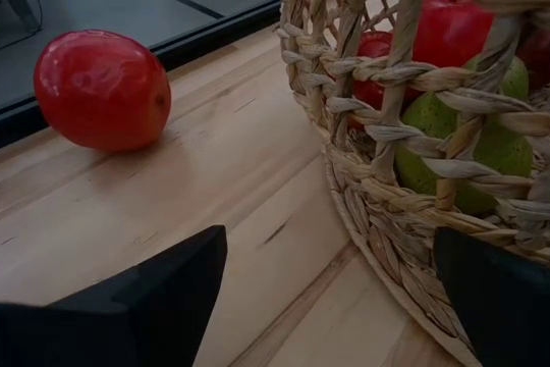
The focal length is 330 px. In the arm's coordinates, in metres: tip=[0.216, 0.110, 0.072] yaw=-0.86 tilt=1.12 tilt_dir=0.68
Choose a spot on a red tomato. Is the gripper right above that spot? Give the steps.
Red tomato: pixel (99, 77)
Where the gripper would land: (317, 338)
Error right in the image: about -0.143 m
Error up in the image: about 0.133 m
Image right, in the arm's axes = (cos(yaw), sin(yaw)) = (cos(-0.86), sin(-0.86)) = (0.652, -0.758)
Image up, in the arm's axes = (-sin(yaw), cos(yaw)) = (0.758, 0.652)
Move = error right * image right + error up * image up = -0.143 * (0.652, -0.758) + 0.133 * (0.758, 0.652) = (0.008, 0.195) m
Target = tip + move = (0.216, 0.110) + (0.008, 0.195) = (0.224, 0.305) m
Distance to move = sqrt(0.008^2 + 0.195^2) = 0.195 m
Lined up (within 0.02 m)? 0.195 >= 0.02, so no
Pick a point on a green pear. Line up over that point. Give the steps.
Green pear: pixel (502, 149)
Where the gripper would land: (317, 338)
Error right in the image: about 0.076 m
Error up in the image: about 0.050 m
Image right, in the arm's axes = (cos(yaw), sin(yaw)) = (cos(-0.86), sin(-0.86)) = (0.652, -0.758)
Image up, in the arm's axes = (-sin(yaw), cos(yaw)) = (0.758, 0.652)
Move = error right * image right + error up * image up = 0.076 * (0.652, -0.758) + 0.050 * (0.758, 0.652) = (0.087, -0.025) m
Target = tip + move = (0.216, 0.110) + (0.087, -0.025) = (0.303, 0.085) m
Distance to move = sqrt(0.087^2 + (-0.025)^2) = 0.091 m
Lined up before moving (within 0.02 m)? 0.091 >= 0.02, so no
